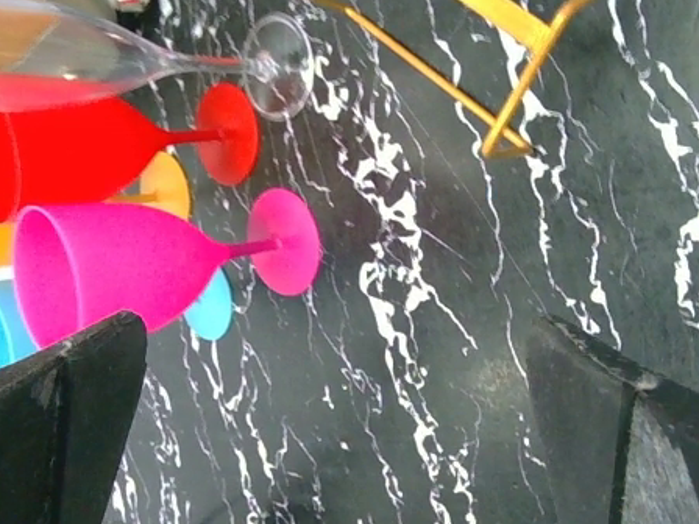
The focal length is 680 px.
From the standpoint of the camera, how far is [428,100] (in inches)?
14.54

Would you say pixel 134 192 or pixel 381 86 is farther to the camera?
pixel 134 192

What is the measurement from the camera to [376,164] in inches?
15.90

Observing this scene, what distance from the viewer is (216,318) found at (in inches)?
21.56

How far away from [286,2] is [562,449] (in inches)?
14.98

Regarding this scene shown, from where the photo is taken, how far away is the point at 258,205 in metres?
0.485

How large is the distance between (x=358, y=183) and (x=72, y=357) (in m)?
0.315

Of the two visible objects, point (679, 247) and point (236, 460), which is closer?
point (679, 247)

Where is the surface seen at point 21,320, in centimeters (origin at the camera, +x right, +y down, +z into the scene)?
(-20.1, 3.6, 41.8)

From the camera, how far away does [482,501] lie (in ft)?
1.279

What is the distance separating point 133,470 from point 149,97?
0.382 m

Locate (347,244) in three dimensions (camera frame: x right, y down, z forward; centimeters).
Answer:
(-0.1, -1.2, 43.2)

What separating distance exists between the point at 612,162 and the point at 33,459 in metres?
0.273

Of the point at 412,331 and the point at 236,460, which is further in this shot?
the point at 236,460

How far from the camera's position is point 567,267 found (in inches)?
12.94

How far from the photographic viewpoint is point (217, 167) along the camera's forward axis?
51.1 cm

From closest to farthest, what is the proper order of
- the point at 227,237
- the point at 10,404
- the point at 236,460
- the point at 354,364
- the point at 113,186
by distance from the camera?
the point at 10,404
the point at 113,186
the point at 354,364
the point at 227,237
the point at 236,460

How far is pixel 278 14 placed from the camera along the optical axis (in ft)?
1.444

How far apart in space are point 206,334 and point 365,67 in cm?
27.1

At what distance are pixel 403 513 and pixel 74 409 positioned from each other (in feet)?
1.188

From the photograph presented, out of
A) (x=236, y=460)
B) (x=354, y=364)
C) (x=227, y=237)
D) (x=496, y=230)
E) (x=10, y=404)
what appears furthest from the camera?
(x=236, y=460)

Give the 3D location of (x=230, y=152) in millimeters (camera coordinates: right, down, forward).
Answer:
(-87, -81, 498)

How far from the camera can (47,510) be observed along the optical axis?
0.104m
